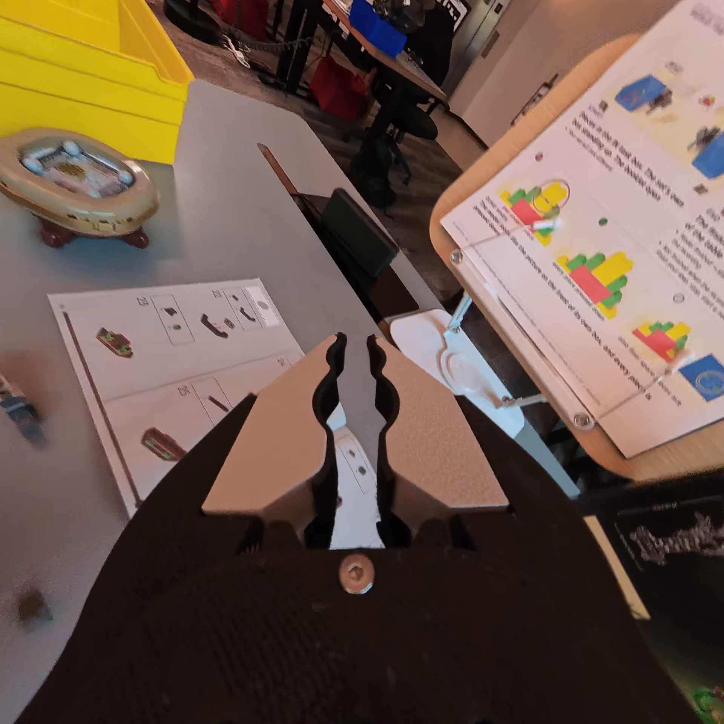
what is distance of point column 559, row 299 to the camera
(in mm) 282 mm
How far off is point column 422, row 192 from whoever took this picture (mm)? 2987 mm
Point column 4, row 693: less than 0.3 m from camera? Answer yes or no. Yes
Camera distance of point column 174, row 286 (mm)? 290 mm
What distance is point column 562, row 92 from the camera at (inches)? 11.0 in
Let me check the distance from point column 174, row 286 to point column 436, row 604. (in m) 0.329 m
